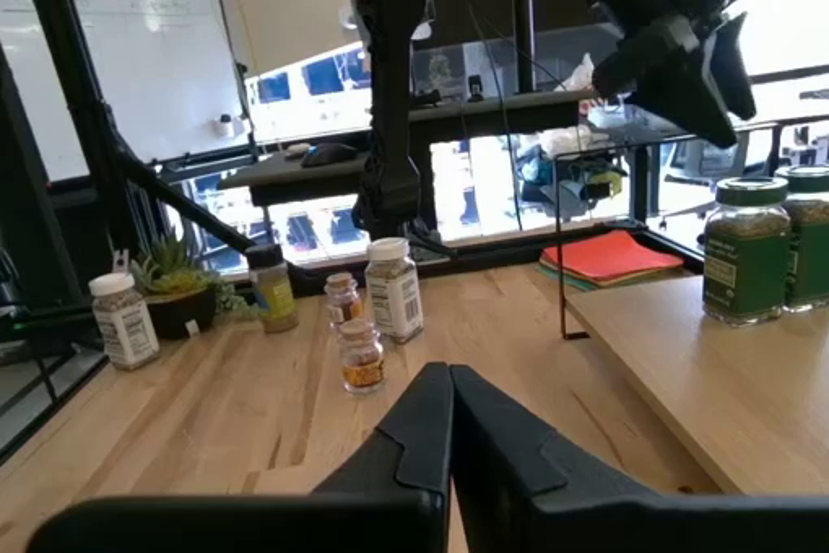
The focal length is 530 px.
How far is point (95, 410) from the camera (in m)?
0.527
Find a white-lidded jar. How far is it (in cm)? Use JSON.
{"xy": [121, 308], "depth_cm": 58.3}
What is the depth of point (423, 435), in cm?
7.3
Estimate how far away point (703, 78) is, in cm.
33.6
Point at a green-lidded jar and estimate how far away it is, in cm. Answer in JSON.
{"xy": [750, 222], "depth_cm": 38.9}
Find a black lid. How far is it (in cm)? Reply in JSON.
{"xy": [262, 254], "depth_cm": 65.1}
